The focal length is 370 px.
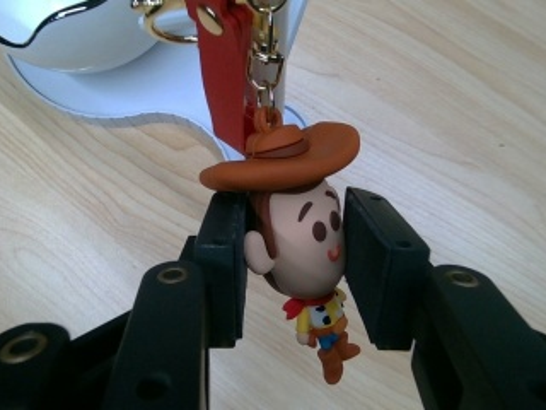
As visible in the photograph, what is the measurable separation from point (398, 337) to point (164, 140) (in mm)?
211

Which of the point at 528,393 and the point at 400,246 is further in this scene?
the point at 400,246

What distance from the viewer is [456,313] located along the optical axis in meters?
0.06

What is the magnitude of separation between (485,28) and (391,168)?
12.7 centimetres

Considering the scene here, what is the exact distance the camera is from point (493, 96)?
0.26m

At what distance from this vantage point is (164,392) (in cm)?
4.9

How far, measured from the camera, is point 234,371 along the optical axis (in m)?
0.23

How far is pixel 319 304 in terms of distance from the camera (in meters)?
0.10

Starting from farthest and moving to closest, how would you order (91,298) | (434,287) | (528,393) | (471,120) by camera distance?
(471,120), (91,298), (434,287), (528,393)

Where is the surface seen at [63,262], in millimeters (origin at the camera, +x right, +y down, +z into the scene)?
(-137, 37, 239)

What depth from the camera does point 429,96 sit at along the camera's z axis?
25.9 centimetres

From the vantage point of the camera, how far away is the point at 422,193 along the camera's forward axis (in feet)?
0.82

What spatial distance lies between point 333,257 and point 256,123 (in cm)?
4.0

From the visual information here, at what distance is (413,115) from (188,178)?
160mm

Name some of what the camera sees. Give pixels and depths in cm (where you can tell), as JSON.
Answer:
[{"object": "small cowboy figurine", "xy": [306, 248], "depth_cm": 9.2}, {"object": "red strap", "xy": [224, 77]}]

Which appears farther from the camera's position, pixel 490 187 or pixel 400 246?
pixel 490 187

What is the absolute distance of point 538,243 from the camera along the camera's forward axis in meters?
0.24

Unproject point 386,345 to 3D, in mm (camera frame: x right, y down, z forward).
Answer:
(25, 32, 84)
